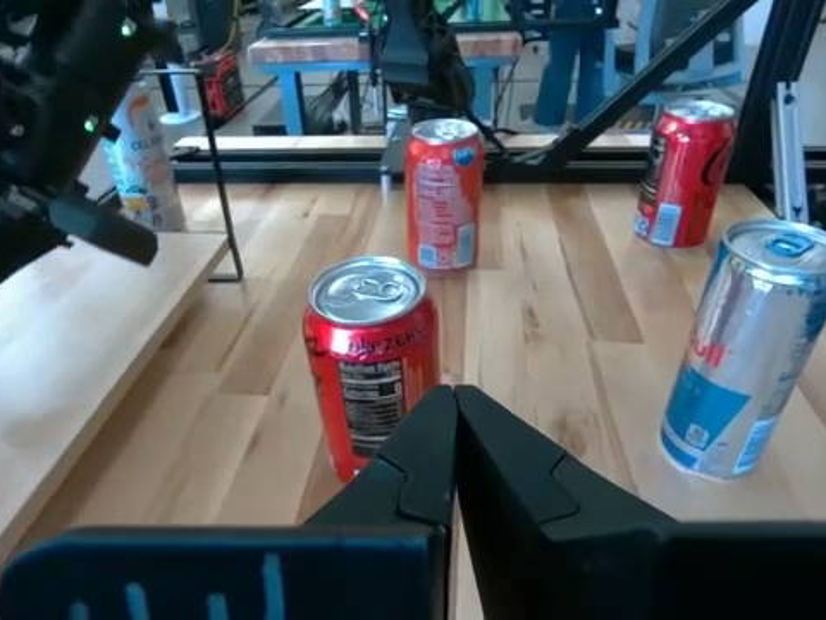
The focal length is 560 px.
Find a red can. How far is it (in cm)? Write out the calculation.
Location: (694, 131)
Endpoints: (666, 245), (702, 99)
Span in pixels = sqrt((702 - 666)**2 + (245 - 99)**2) = 150 px
Actual span ~ 12.6 cm
Distance from the camera = focal length * actual span / span in pixels = 560 * 12.6 / 150 = 47.0 cm
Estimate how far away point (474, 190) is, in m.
0.462
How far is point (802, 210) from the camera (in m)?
0.553
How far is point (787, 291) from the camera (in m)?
0.242
